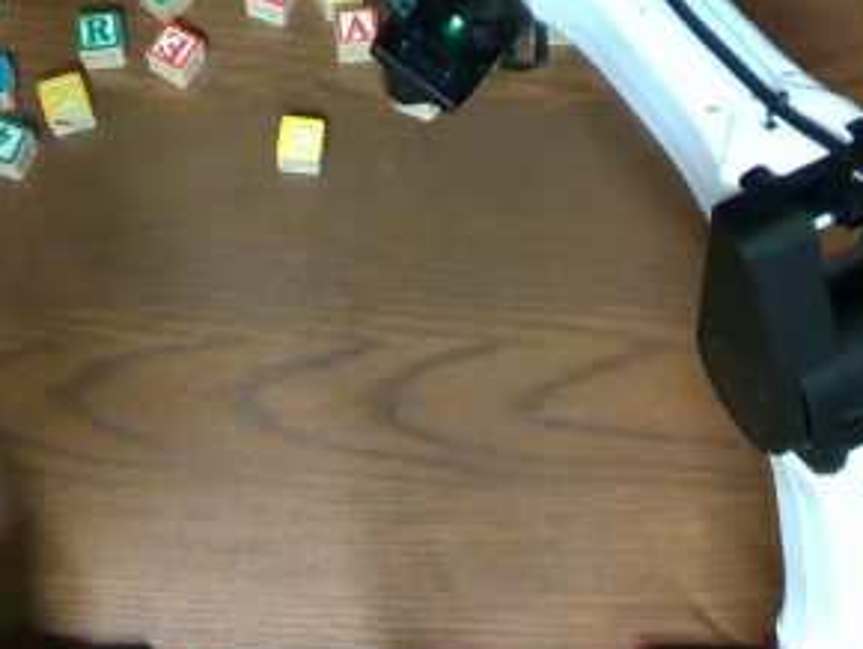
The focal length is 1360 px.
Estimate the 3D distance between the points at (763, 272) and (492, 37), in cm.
30.3
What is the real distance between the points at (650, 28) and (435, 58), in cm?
24.0
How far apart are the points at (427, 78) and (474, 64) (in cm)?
3.3
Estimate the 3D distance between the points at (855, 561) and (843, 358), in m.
0.127
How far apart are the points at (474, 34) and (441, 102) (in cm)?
4.9
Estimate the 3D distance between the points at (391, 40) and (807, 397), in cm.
34.6
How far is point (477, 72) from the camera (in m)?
0.802
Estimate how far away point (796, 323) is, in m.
0.511
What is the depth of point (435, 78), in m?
0.794
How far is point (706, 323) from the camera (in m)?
0.563
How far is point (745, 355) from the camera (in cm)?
53.9
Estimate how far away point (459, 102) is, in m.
0.793
